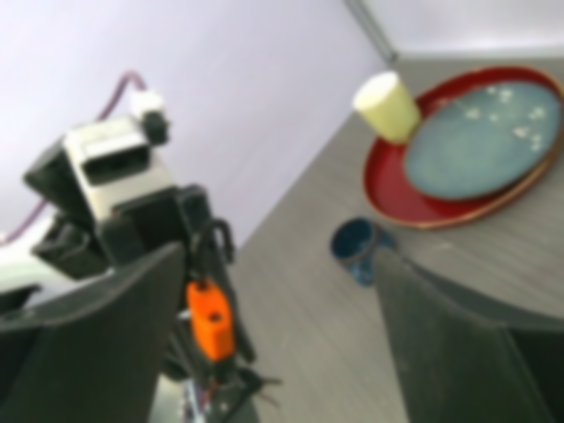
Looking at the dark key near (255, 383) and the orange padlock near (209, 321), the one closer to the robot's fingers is the orange padlock.
